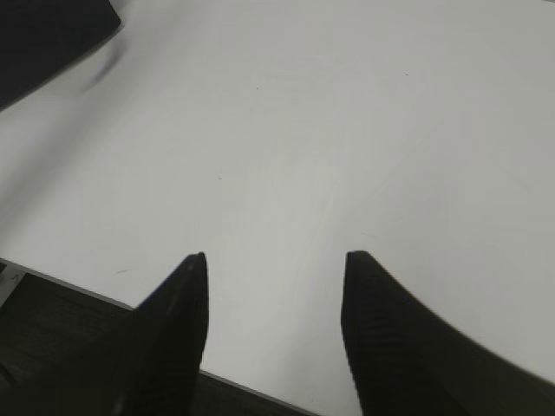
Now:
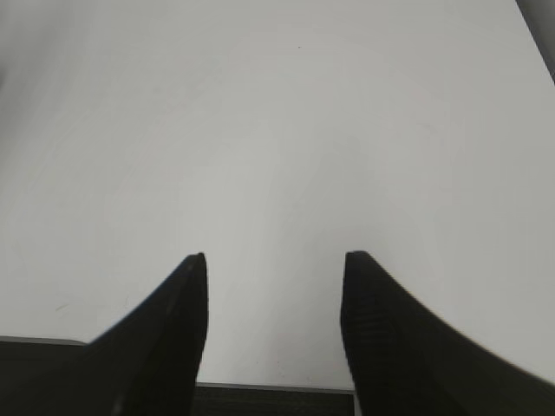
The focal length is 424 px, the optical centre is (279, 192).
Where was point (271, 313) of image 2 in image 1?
[319, 336]
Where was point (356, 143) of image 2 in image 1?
[447, 186]
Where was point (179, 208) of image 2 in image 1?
[254, 209]
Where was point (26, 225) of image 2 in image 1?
[118, 192]
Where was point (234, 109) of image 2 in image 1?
[329, 125]
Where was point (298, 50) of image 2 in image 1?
[407, 79]
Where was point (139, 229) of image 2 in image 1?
[213, 220]
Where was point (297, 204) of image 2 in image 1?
[370, 234]
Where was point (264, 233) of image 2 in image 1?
[330, 254]
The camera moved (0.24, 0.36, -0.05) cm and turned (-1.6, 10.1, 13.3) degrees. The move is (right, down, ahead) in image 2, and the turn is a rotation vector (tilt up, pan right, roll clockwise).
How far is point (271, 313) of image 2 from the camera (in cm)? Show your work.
In image 1: (319, 336)
Lens distortion: small
Without the rotation = (319, 336) rotated by (1.6, -10.1, -13.3) degrees = (275, 318)
Shift in y = 318 − 313 = 5 px, too small to triangulate
Estimated depth ≈ 34.5 cm
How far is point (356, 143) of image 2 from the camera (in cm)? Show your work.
In image 1: (447, 186)
Lens distortion: small
Without the rotation = (447, 186) rotated by (1.6, -10.1, -13.3) degrees = (359, 147)
Shift in y = 147 − 143 = 4 px, too small to triangulate
Estimated depth ≈ 44.5 cm
